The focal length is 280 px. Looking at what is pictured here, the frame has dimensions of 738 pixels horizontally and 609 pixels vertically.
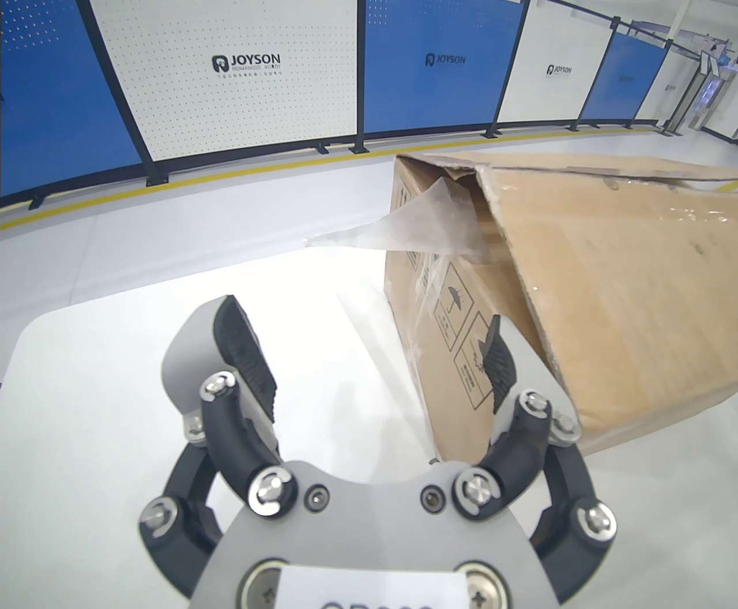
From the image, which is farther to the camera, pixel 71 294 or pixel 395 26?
pixel 395 26

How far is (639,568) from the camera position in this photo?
174 millimetres

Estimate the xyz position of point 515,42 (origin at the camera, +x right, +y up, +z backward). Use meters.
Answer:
(1.180, 2.238, -2.167)

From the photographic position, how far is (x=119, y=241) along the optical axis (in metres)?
1.37

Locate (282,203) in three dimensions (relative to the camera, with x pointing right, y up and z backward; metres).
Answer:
(-0.575, 0.629, -1.688)

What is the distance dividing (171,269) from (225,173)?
3.262ft

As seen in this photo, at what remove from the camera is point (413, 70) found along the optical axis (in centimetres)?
204.1

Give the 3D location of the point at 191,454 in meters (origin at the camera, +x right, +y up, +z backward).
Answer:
(-0.057, -0.046, -0.082)

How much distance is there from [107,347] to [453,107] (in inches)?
115.50

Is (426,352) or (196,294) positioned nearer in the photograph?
(426,352)

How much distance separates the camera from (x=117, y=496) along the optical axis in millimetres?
195

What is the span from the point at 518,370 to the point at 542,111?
3.83m

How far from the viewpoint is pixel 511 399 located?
0.284ft

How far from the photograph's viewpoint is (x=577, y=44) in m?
2.38

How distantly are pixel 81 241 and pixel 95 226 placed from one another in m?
0.14

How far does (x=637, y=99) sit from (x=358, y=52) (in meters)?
3.89

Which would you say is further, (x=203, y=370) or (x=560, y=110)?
(x=560, y=110)

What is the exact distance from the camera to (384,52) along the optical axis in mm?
1880

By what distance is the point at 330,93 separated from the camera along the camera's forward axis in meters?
1.93

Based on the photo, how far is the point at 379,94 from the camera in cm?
206.4

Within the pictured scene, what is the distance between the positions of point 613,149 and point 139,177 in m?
4.41

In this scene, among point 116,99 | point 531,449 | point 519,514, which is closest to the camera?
point 531,449

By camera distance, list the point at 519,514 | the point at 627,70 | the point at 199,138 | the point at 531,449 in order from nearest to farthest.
1. the point at 531,449
2. the point at 519,514
3. the point at 199,138
4. the point at 627,70
